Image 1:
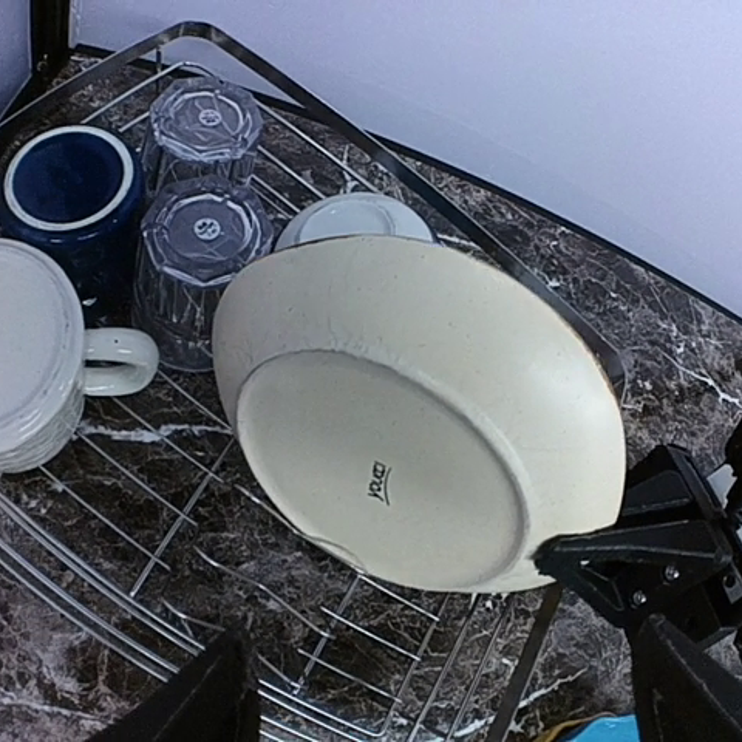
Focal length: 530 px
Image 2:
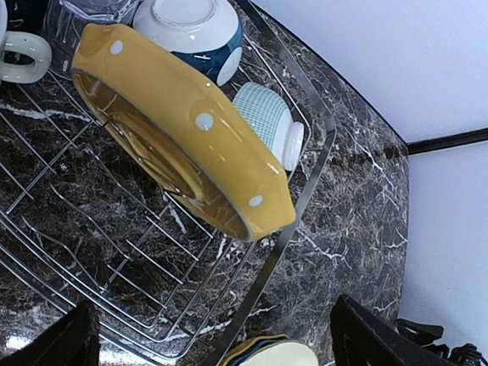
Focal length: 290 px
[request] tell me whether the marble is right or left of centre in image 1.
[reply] left
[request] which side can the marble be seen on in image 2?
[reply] left
